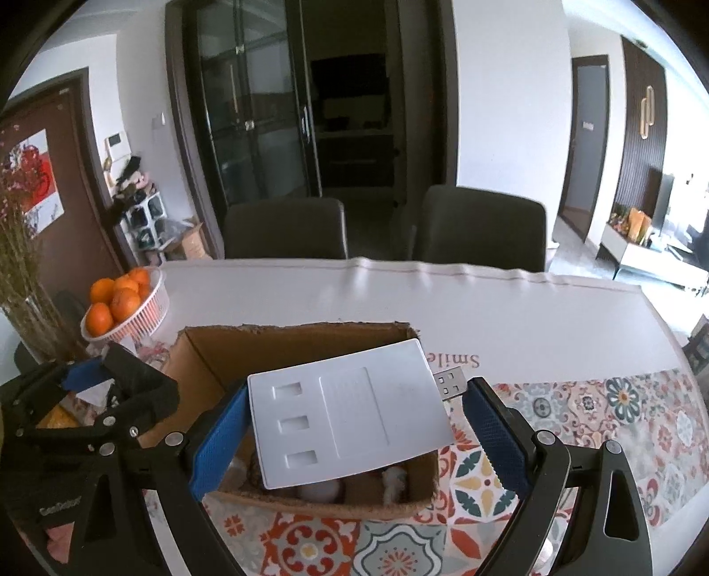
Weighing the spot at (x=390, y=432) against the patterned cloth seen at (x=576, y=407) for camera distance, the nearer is the spot at (x=390, y=432).
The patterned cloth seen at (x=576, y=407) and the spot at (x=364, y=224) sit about 2281 mm from each other.
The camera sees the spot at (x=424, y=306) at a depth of 468 mm.
